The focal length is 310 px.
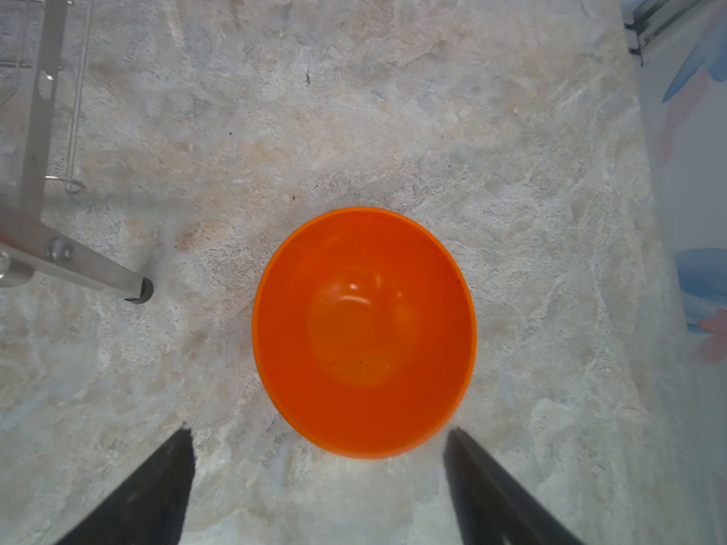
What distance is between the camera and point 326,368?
0.17 m

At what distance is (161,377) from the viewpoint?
169 mm

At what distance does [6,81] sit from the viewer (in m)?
0.17

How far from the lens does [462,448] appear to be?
0.292 ft

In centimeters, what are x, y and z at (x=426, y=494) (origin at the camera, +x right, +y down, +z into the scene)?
(3.9, 13.3, 20.2)

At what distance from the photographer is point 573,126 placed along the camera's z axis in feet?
0.98

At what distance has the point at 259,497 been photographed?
0.17 metres

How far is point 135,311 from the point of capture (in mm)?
171

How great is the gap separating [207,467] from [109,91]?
0.785 feet

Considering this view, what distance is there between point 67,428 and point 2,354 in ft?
0.18

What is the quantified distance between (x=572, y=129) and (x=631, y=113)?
74 millimetres

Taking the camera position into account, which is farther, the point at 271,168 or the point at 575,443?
the point at 575,443

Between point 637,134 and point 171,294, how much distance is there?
421 mm

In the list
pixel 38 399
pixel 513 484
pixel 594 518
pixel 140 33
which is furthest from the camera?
pixel 594 518

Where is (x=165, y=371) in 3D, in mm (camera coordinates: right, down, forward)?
(-120, 56, 170)

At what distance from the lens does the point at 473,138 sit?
266mm

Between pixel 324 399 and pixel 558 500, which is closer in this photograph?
pixel 324 399

